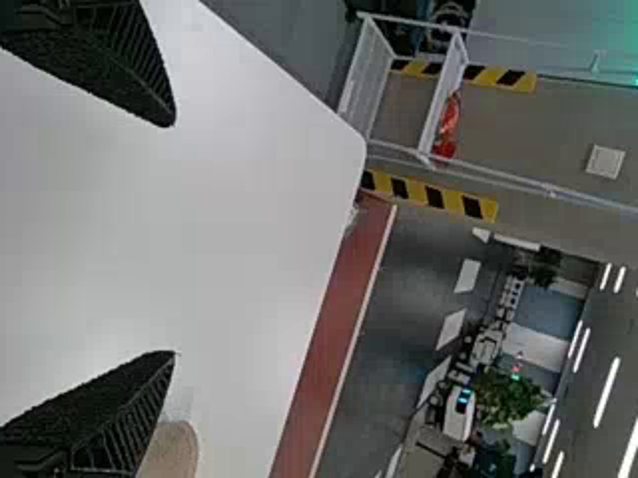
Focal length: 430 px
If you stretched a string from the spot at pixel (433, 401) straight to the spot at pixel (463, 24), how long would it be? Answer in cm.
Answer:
648.5 centimetres
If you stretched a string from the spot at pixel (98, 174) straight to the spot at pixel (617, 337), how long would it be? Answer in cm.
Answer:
926.4 centimetres
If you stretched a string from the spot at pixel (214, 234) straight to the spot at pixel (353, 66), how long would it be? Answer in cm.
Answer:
173.5 centimetres
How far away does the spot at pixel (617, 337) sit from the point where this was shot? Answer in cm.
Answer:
745.0 centimetres
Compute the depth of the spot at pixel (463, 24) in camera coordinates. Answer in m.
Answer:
2.092 metres
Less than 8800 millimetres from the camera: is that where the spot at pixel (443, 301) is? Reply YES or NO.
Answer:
YES
